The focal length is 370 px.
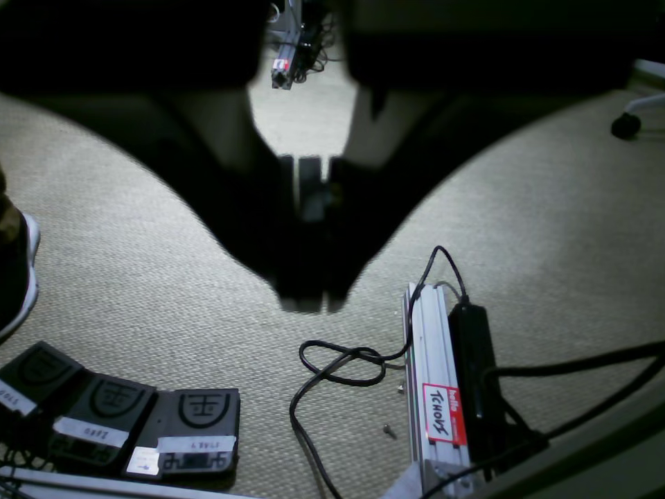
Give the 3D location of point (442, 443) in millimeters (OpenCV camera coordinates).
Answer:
(144, 254, 507)

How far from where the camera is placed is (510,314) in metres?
0.741

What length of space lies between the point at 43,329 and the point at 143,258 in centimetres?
19.7

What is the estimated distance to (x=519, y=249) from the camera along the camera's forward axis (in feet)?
2.855

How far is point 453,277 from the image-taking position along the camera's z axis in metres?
0.789

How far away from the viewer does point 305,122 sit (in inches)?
44.80

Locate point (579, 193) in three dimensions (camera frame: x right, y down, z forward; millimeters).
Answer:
(638, -145, 1036)

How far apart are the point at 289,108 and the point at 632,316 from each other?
100.9 centimetres

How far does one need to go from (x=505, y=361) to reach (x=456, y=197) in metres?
0.442

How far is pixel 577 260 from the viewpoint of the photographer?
86.3 cm

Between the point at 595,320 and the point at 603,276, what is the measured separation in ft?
0.429

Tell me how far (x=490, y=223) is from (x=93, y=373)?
2.822ft

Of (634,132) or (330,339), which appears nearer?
(330,339)

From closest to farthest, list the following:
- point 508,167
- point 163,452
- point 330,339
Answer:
point 163,452 < point 330,339 < point 508,167

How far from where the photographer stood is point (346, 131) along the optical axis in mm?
1126

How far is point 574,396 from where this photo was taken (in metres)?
0.646

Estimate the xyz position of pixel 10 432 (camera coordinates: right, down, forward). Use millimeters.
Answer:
(-421, 239, 458)

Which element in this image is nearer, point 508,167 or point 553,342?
point 553,342

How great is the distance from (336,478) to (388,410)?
4.97 inches

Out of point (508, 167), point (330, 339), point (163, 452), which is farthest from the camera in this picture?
point (508, 167)

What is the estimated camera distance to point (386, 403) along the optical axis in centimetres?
59.3

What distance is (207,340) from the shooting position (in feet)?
2.031

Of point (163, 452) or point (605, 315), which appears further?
point (605, 315)
